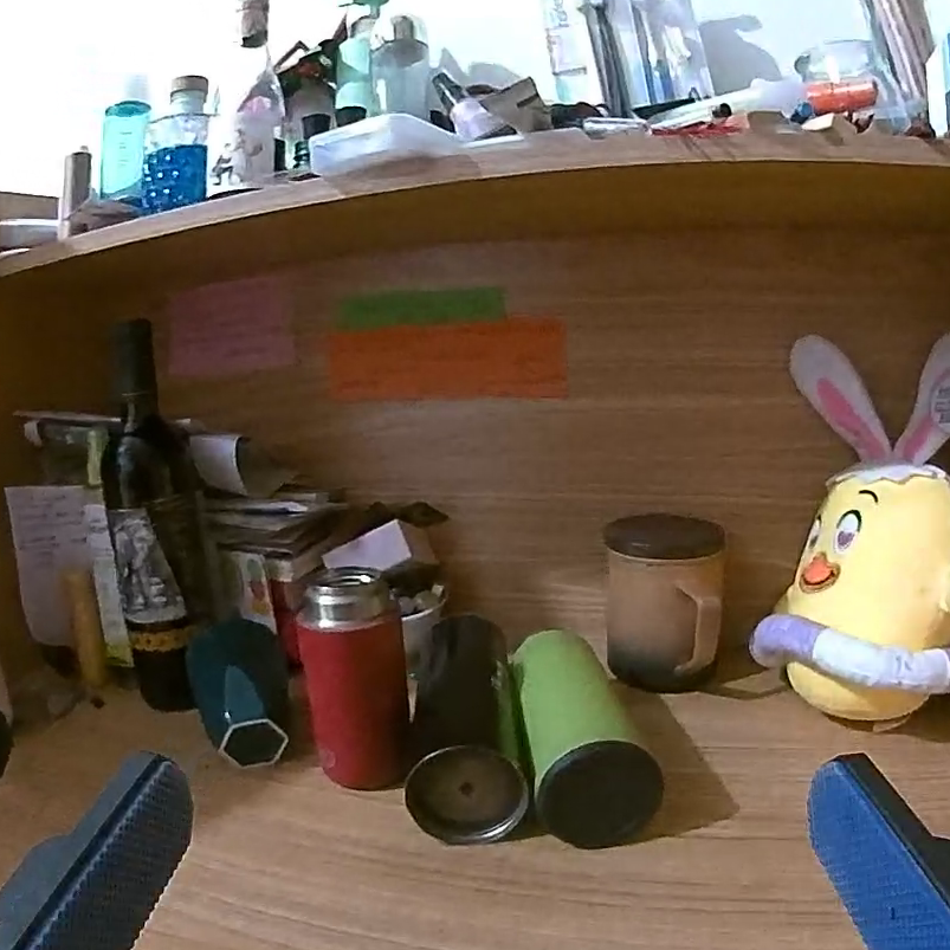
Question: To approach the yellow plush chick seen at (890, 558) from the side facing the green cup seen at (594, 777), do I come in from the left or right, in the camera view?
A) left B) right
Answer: A) left

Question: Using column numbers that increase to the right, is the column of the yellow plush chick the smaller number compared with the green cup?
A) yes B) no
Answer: B) no

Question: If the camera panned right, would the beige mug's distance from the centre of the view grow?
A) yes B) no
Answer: B) no

